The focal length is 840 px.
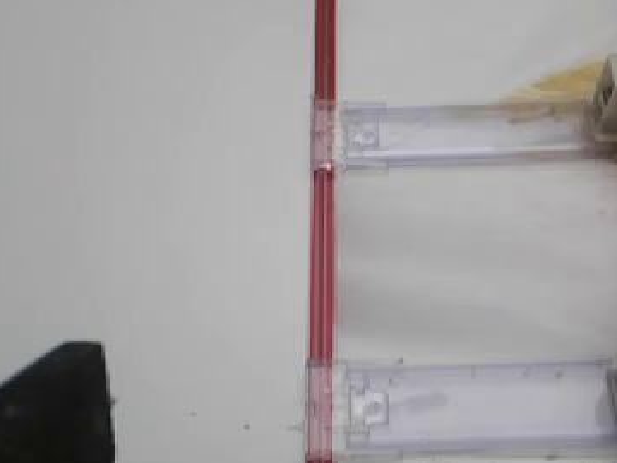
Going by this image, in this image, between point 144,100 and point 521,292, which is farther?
point 144,100

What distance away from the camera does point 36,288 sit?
0.380 metres

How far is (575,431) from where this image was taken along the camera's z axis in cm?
32.3

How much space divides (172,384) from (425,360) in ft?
0.340

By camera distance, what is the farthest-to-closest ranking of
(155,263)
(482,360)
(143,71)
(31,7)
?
1. (31,7)
2. (143,71)
3. (155,263)
4. (482,360)

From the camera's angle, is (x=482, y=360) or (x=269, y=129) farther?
(x=269, y=129)

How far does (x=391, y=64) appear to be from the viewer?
427 mm

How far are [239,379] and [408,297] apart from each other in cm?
7.9

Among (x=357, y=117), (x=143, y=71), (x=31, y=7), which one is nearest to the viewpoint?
(x=357, y=117)

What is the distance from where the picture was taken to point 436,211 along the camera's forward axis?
1.244 feet

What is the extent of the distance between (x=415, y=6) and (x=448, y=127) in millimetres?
84

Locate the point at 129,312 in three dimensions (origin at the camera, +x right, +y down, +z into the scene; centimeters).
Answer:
(-7.6, 3.5, 36.9)

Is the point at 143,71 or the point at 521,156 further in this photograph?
the point at 143,71

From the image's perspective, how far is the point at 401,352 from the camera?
34.7cm

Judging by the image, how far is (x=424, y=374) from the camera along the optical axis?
0.340 metres

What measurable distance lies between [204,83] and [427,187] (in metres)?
0.130

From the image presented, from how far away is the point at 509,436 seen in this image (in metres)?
0.324

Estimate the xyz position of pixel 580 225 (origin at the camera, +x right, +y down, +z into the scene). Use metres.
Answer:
(0.122, -0.003, 0.368)

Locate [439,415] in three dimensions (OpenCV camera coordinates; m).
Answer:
(0.052, 0.073, 0.331)

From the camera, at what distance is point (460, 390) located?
0.336 m

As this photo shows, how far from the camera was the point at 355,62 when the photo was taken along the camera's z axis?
0.430 metres

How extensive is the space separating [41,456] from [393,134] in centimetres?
31.9

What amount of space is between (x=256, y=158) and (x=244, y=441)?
136mm
